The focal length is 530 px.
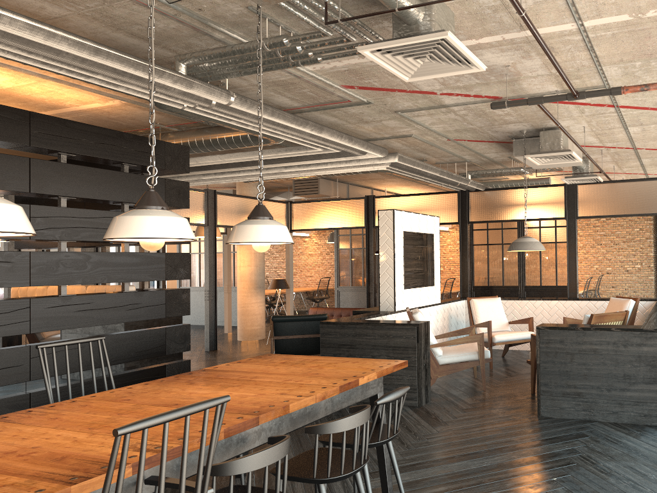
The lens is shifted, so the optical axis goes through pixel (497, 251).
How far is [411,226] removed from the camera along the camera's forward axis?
7.16m

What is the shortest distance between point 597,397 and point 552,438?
655 millimetres

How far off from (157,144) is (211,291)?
170 inches

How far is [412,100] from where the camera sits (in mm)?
5488

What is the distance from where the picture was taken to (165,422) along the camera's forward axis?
1464 mm

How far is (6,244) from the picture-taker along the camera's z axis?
774 centimetres

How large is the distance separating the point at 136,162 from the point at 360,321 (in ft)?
8.82

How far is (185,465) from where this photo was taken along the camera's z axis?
1.54 meters

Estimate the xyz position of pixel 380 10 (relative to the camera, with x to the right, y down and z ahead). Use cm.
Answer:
(-78, -159, 353)

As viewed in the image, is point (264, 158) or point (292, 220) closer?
point (264, 158)

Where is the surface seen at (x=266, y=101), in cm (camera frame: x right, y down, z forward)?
(-235, -153, 542)

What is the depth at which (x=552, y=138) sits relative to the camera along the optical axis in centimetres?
666

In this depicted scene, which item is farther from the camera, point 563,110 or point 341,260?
point 341,260

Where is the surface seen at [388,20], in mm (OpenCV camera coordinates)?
(-758, -1591, 3678)

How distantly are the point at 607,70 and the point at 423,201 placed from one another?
19.0ft

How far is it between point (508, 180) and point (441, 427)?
20.6ft

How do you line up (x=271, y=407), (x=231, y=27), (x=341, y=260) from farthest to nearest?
(x=341, y=260) > (x=231, y=27) > (x=271, y=407)

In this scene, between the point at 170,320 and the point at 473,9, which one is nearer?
the point at 473,9

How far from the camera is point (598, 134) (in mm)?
7146

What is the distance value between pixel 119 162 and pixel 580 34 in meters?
4.48

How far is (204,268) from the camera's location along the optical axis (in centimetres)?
908

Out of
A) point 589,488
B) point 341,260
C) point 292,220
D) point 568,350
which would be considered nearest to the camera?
point 589,488

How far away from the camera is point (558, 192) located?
914cm
